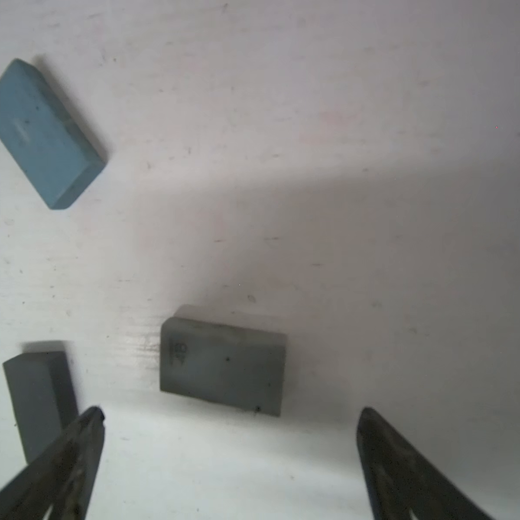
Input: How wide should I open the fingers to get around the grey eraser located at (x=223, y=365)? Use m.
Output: 0.026 meters
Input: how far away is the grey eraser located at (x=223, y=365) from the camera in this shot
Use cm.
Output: 10.0 centimeters
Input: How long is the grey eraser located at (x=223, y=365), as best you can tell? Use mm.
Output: 44 millimeters
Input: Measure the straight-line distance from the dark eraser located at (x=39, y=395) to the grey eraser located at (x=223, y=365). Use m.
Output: 0.082 meters
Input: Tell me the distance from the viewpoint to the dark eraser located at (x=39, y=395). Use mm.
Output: 121 millimeters
